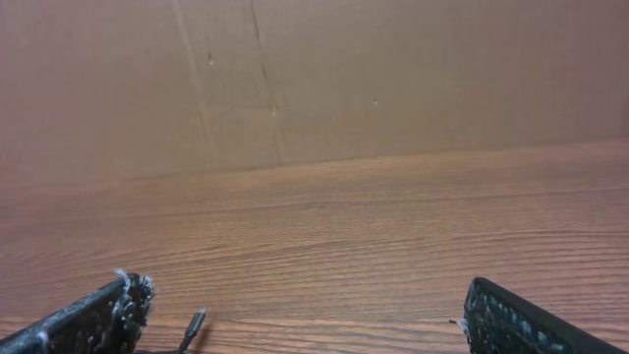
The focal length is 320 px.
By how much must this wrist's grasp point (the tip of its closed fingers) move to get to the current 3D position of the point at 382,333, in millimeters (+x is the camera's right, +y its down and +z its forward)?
(64, 106, 188)

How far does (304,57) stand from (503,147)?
40.1 cm

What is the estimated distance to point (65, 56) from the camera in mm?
627

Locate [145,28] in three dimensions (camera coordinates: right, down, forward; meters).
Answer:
(-0.307, -0.273, 0.584)

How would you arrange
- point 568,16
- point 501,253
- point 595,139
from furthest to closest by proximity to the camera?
1. point 595,139
2. point 568,16
3. point 501,253

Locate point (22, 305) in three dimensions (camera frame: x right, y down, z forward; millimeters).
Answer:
(-358, 160, 391)

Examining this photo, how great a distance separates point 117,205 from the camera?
61.6 centimetres

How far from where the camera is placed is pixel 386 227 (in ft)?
1.384

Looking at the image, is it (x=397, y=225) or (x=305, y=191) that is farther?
(x=305, y=191)

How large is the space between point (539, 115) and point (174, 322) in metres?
0.646

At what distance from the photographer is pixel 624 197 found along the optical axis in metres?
0.404

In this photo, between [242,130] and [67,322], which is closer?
[67,322]

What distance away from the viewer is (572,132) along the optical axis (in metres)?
0.564

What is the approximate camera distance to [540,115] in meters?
0.559

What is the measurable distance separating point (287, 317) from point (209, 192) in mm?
351

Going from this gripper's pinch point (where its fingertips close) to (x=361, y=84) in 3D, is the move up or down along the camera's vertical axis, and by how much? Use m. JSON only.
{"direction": "up", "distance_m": 0.201}

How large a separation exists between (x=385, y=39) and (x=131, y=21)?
46.4cm

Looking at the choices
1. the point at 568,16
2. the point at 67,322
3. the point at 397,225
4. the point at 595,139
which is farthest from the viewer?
the point at 595,139

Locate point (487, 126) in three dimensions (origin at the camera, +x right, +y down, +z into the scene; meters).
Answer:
(0.321, -0.090, 0.578)

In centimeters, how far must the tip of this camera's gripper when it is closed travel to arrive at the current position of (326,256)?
30.1

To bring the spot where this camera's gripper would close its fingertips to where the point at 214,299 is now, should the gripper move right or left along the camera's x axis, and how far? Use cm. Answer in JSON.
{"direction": "left", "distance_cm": 10.7}

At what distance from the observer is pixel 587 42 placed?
1.657 feet

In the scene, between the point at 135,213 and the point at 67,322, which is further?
the point at 135,213

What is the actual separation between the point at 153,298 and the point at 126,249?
142mm

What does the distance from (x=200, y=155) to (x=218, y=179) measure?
7.7 cm

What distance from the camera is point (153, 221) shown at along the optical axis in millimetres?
532

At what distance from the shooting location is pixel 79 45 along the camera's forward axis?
61.4 cm
